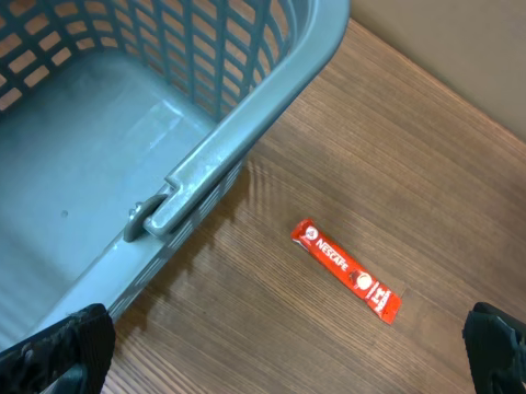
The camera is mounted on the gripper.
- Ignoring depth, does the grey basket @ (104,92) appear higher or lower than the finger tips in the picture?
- The grey basket @ (104,92) is higher in the picture.
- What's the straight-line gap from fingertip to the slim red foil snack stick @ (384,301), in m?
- It measures 0.35 metres.
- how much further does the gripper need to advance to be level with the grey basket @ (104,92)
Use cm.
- That'd be 36 centimetres.
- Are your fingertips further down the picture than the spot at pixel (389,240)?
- Yes.
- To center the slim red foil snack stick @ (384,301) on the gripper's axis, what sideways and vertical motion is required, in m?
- It's 0.11 metres right and 0.22 metres down.
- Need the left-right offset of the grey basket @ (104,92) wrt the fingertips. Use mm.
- Around 219 millimetres left.
